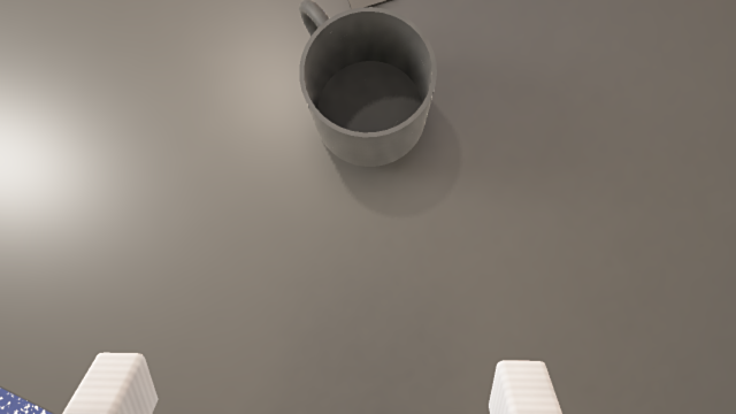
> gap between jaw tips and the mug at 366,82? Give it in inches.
The mug at 366,82 is 12.9 inches away.
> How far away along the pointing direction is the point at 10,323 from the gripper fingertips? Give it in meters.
Around 0.206 meters to go.
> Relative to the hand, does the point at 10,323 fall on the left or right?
From what I can see, left.
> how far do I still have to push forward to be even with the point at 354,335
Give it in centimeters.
Approximately 20.0 centimeters.
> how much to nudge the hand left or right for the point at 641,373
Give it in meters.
About 0.201 meters right.
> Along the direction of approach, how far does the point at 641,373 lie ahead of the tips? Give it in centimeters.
The point at 641,373 is 18.3 centimeters ahead.
